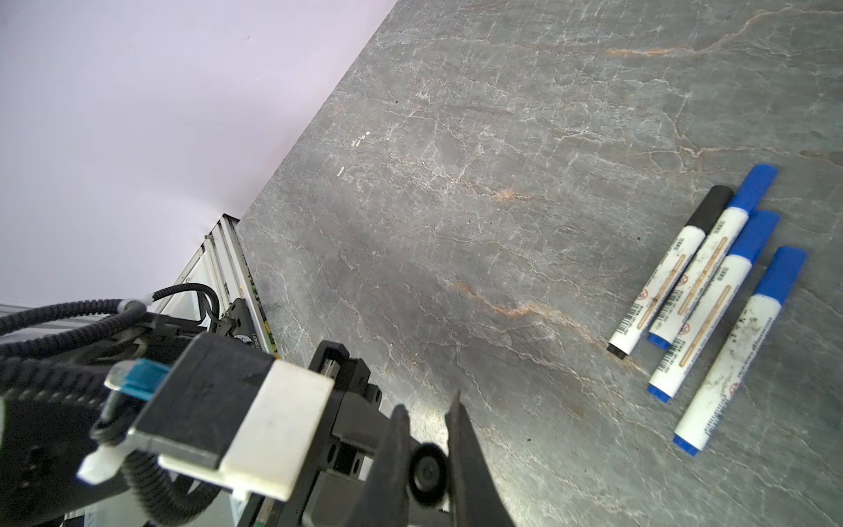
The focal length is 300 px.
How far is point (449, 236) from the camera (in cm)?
32.6
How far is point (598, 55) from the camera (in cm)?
30.1
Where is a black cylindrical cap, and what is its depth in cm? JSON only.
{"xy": [704, 218], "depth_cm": 21.2}
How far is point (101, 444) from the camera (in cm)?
9.2
